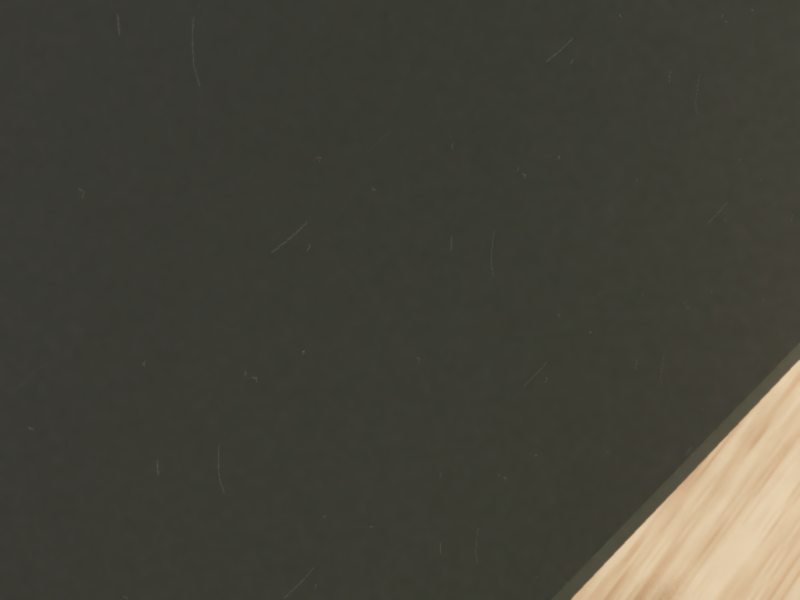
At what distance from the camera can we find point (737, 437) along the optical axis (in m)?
0.779

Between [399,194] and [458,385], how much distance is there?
7.4cm

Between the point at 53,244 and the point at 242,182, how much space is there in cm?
4.8

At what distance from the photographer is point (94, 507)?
345 millimetres

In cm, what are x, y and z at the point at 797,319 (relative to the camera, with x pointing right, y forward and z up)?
(14.0, 64.6, -0.7)

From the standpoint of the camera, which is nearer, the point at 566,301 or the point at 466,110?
the point at 466,110

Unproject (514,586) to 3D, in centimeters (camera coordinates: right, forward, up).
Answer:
(3.3, 52.8, -8.2)

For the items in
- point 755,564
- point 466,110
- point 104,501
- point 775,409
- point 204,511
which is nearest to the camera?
point 104,501

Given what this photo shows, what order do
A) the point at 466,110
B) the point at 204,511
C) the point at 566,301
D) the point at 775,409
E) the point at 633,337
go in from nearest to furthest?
the point at 204,511, the point at 466,110, the point at 566,301, the point at 633,337, the point at 775,409

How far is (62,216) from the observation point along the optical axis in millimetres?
306

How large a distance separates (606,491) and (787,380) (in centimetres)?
27.5

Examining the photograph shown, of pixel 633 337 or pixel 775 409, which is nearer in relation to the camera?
pixel 633 337

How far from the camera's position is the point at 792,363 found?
0.663 metres

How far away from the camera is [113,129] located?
308 mm

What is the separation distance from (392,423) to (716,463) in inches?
14.35

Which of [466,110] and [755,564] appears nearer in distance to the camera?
[466,110]

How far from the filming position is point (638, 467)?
0.574 meters

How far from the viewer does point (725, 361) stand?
0.602 meters

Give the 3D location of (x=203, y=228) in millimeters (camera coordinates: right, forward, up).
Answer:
(-36, 339, 13)

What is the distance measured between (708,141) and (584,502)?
0.373ft

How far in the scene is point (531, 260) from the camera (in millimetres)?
456

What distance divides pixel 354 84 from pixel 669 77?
0.144 meters

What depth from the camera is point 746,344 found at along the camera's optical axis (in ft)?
2.009
